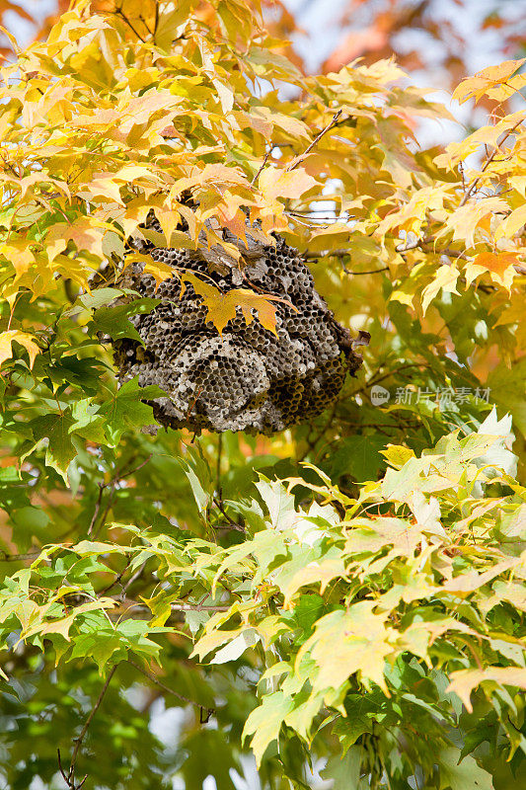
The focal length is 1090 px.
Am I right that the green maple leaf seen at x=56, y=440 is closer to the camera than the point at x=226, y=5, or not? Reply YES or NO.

YES.

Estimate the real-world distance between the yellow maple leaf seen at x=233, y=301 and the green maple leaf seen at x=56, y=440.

The Euclidean distance from the yellow maple leaf seen at x=233, y=301 to the green maple leaf seen at x=56, y=440 measures 200 mm.

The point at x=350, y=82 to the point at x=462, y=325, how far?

Measured point to point, the point at x=350, y=82 and the point at x=462, y=325 are 295 mm apart.

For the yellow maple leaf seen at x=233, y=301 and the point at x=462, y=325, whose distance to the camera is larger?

As for the yellow maple leaf seen at x=233, y=301 and the point at x=462, y=325, the farther away is the point at x=462, y=325.

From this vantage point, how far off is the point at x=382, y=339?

The point at x=382, y=339 is at a depth of 1263 mm.

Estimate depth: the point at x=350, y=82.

Along the camera's viewing axis, the point at x=350, y=82 is 1140 mm out.

